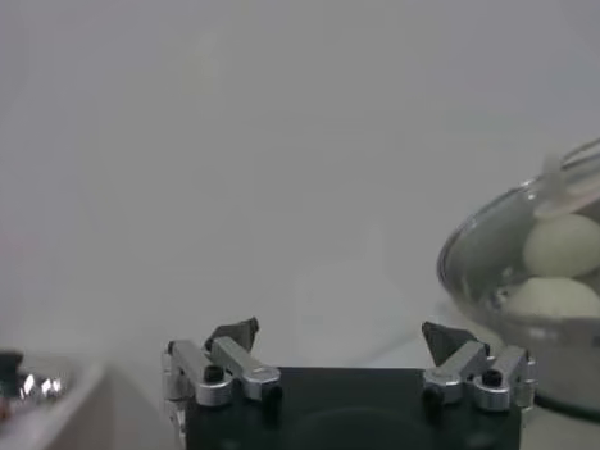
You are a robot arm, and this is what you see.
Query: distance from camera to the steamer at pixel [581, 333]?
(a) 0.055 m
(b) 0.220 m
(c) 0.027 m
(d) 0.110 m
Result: (b)
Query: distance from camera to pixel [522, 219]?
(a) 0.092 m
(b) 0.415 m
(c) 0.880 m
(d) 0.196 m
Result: (b)
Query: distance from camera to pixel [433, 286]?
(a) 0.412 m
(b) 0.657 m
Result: (b)
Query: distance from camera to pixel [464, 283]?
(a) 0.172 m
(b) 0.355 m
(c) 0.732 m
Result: (b)
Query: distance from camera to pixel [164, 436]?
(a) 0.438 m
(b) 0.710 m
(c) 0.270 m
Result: (b)
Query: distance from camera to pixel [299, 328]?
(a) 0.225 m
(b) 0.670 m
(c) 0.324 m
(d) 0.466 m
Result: (b)
